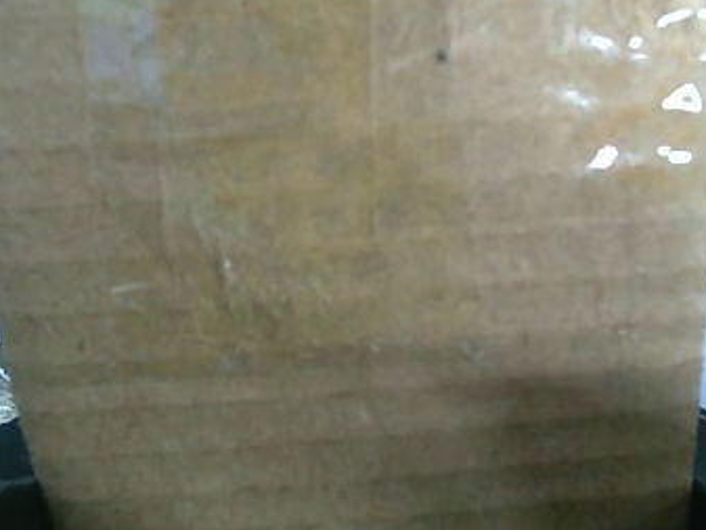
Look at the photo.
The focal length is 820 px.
What's the z-distance of the surface at (552, 378) from the camera?
[A] 6.0 cm
[B] 23.2 cm
[C] 11.8 cm
A

What is the Euclidean distance between the surface at (549, 65) and the surface at (252, 84)?
[A] 1.9 cm
[B] 5.5 cm
[C] 3.2 cm
A

Would the surface at (26, 371) be more than 2.6 cm from the camera in this shot?
[A] No
[B] Yes
B

Using depth, how far is the surface at (135, 508) from the surface at (294, 453)?
1.4 cm

What is the true 3D distance from the surface at (552, 378) to the surface at (26, 371)?
[A] 6.9 cm
[B] 12.6 cm
[C] 3.8 cm
C

